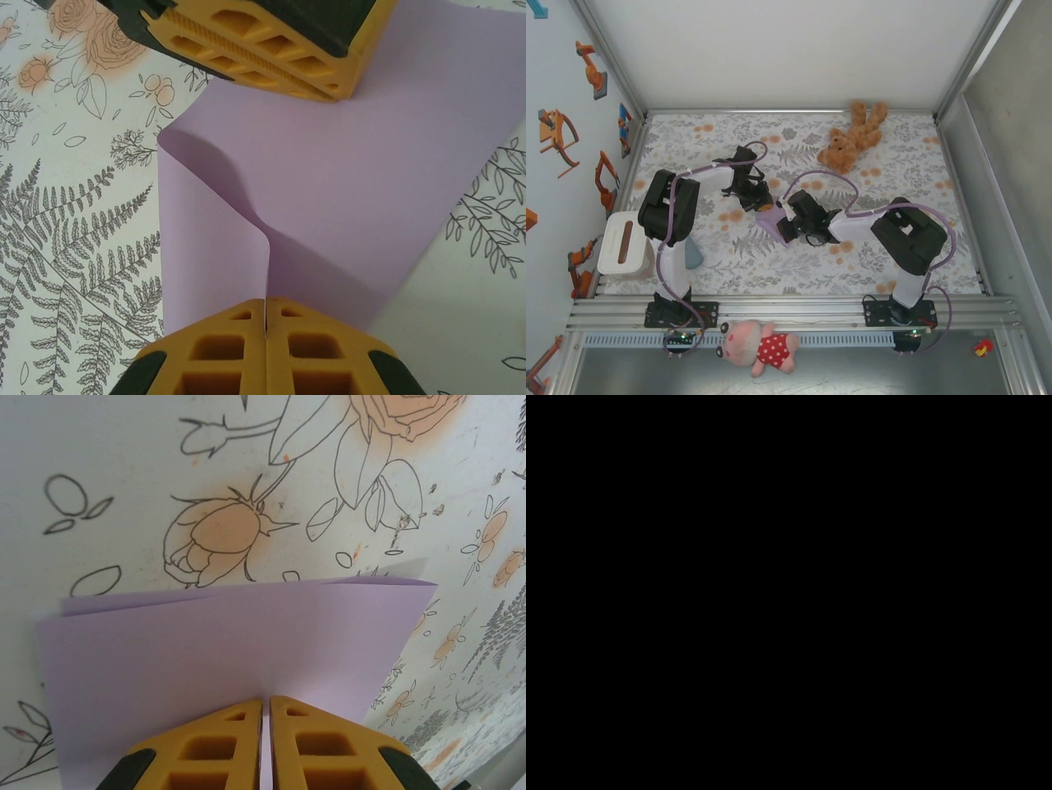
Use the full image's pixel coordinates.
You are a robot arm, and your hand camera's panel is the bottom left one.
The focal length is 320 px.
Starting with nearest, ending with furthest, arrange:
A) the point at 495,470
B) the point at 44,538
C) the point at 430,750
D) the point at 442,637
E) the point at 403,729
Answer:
the point at 44,538
the point at 495,470
the point at 442,637
the point at 403,729
the point at 430,750

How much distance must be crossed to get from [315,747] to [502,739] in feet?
1.749

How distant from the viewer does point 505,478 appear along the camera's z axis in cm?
9.9

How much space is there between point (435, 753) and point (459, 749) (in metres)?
0.072

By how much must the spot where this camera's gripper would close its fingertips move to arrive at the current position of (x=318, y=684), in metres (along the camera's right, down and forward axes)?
(0.017, -0.006, 0.008)

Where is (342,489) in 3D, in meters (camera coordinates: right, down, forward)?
(0.017, -0.022, 0.068)

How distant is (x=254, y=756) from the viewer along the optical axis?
2.39 inches

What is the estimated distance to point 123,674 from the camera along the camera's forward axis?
0.062 metres

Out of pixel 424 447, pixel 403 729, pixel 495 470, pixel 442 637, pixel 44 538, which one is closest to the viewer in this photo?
pixel 44 538

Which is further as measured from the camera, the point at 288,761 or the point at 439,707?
the point at 439,707

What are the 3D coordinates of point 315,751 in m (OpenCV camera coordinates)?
(0.013, 0.036, 0.073)

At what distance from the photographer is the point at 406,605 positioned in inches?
4.11

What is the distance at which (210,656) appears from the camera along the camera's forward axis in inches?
2.82

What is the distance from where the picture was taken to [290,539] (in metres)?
0.067

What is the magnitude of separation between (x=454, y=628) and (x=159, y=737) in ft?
0.427

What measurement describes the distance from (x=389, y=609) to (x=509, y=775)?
0.803 m

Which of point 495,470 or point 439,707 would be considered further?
point 439,707

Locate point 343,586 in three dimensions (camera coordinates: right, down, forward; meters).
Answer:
(0.021, -0.001, 0.083)

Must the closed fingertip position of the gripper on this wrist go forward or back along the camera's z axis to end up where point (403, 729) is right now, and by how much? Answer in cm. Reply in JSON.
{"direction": "forward", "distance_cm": 8.6}

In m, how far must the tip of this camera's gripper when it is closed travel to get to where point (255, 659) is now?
0.023

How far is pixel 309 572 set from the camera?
0.247 feet

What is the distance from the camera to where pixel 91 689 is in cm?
6.0

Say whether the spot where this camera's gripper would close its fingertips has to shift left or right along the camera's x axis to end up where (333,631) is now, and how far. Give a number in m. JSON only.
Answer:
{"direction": "right", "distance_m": 0.019}

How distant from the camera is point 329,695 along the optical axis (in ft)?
0.356

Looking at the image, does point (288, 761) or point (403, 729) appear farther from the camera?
point (403, 729)

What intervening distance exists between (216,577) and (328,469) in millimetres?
31

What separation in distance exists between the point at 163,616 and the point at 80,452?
0.098 ft
